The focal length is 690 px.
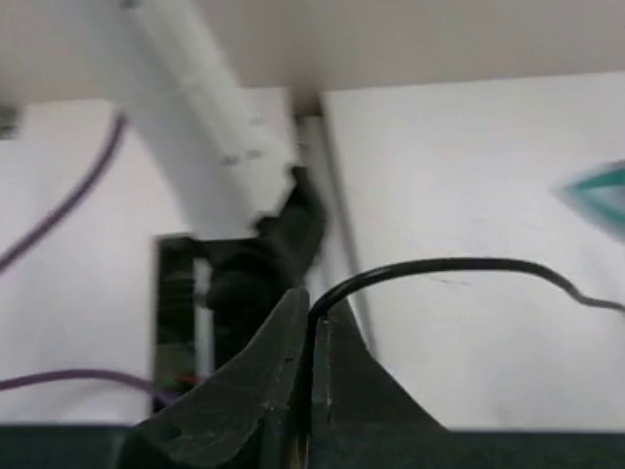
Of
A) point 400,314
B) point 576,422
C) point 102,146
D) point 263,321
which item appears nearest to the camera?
point 263,321

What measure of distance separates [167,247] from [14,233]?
13.6 cm

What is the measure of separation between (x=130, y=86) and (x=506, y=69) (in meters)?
0.506

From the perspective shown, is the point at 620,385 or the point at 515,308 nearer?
the point at 620,385

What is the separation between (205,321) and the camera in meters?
0.550

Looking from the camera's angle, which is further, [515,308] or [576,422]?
[515,308]

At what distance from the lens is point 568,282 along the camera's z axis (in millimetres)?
559

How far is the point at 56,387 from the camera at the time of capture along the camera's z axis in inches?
20.26

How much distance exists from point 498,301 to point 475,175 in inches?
5.76

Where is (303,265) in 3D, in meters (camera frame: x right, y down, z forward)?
(-0.005, 0.020, 0.445)

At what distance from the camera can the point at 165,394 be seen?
1.671 feet

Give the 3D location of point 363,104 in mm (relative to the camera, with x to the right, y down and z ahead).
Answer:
(54, -139, 728)

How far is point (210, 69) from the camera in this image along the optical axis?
1.222 feet

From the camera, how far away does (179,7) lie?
1.156 feet

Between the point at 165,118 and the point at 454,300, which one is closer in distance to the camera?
the point at 165,118

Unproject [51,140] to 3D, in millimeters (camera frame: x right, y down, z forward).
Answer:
(-256, -92, 685)

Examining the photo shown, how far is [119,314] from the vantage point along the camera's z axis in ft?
1.821

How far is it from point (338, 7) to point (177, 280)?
0.308 m

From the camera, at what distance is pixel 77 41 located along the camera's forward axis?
34.4 centimetres

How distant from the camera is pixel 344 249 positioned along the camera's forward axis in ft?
1.998

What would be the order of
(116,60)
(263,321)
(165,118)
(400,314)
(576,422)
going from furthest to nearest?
(400,314), (576,422), (263,321), (165,118), (116,60)

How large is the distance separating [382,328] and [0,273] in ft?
1.048

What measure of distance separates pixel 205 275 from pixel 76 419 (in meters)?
0.152
